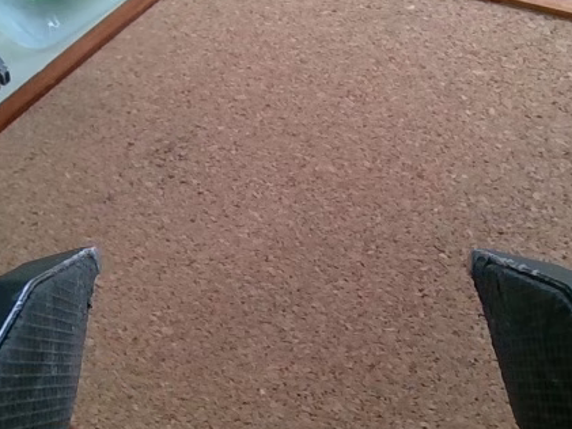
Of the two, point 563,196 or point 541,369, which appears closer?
point 541,369

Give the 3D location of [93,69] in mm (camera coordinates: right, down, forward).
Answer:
(-106, -80, 287)

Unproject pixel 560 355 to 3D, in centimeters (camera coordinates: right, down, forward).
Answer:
(3.8, 2.0, 7.6)

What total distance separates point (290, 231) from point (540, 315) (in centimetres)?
13.2

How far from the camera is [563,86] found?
22.7 cm

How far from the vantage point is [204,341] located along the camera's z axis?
0.184 metres

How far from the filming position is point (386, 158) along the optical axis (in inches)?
8.68

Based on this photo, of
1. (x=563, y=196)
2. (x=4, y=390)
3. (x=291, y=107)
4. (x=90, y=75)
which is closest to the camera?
(x=4, y=390)

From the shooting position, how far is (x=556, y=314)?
77mm

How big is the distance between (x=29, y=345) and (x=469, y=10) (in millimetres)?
258

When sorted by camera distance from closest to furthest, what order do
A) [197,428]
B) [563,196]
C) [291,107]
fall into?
[197,428] < [563,196] < [291,107]

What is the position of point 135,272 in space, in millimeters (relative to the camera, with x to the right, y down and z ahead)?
(-60, 23, 207)

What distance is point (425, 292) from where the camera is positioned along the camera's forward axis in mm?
184

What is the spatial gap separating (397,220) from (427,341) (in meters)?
0.048

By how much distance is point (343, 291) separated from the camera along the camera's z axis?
18.9 cm

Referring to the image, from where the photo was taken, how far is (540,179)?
0.203m

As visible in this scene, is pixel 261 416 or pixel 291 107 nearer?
pixel 261 416

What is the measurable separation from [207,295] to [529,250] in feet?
0.372

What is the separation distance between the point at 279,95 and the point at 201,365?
132 millimetres

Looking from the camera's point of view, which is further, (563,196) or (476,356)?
(563,196)

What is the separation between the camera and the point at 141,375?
179 millimetres

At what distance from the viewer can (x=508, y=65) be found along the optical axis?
9.39 inches

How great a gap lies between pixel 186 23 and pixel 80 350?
0.249 metres
